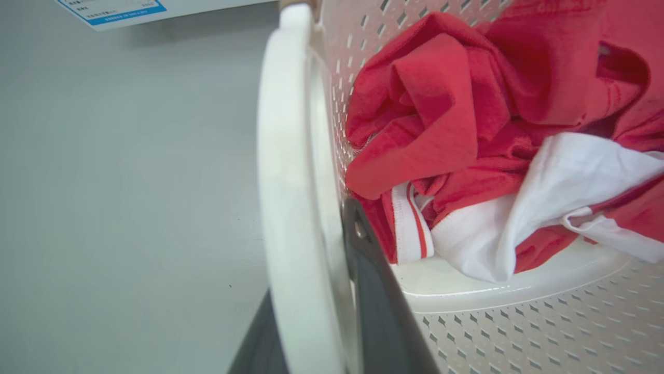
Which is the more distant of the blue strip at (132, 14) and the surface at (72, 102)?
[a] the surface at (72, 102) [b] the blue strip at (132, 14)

[a]

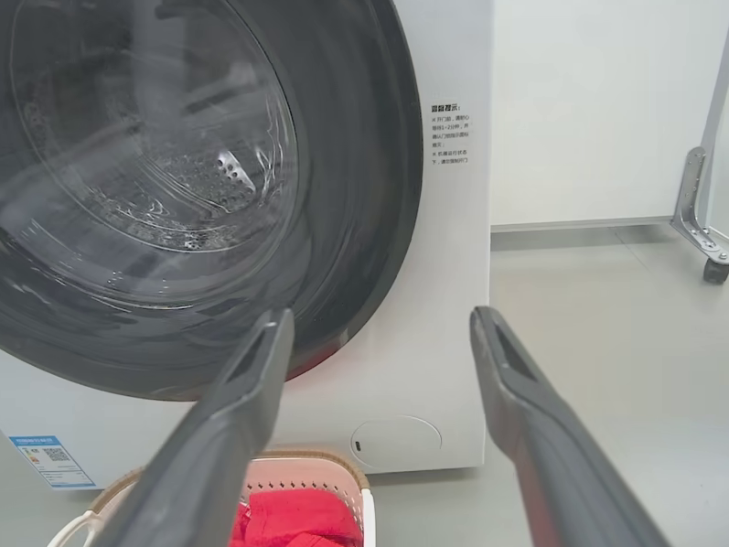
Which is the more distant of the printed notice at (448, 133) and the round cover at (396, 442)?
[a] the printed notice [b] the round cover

[b]

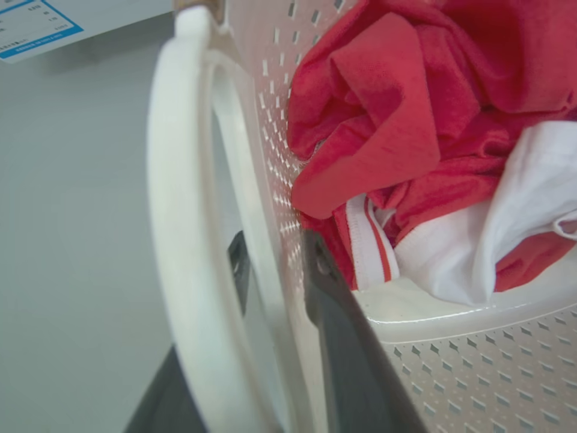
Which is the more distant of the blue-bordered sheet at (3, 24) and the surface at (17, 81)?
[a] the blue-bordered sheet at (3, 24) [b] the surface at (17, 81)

[b]

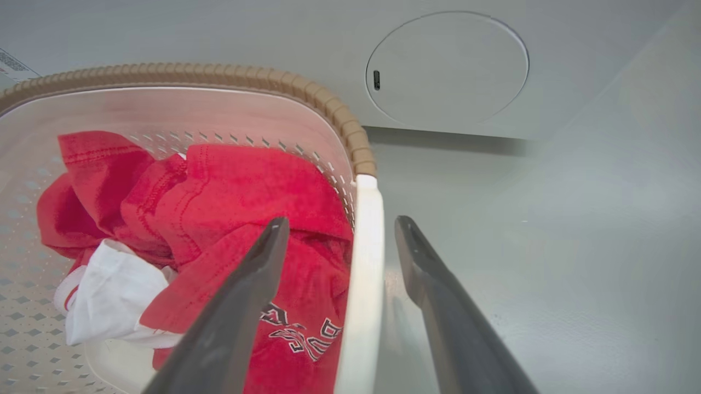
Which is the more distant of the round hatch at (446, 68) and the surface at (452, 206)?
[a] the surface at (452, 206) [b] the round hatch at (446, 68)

[a]

